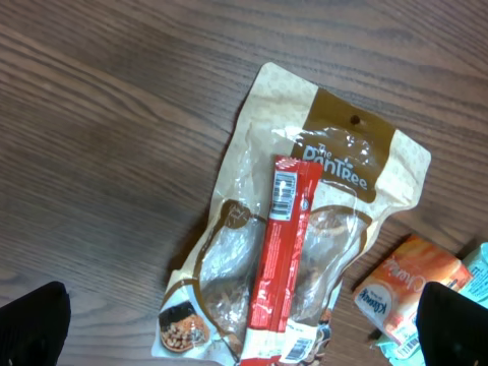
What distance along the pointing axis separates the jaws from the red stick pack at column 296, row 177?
13.0 cm
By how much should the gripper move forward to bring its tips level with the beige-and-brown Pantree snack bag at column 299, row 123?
15.5 cm
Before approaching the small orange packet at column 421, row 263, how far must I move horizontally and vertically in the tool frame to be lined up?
Right by 13.9 cm and down by 9.2 cm
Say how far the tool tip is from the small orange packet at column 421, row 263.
20.9 cm
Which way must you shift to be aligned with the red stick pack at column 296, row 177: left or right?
Right
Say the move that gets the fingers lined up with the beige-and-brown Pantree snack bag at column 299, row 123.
Right by 4.3 cm and up by 0.8 cm
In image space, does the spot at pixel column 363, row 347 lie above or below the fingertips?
Below
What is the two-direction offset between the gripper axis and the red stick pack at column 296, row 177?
Right by 3.9 cm and down by 2.1 cm
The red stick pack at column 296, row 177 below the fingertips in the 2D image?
No
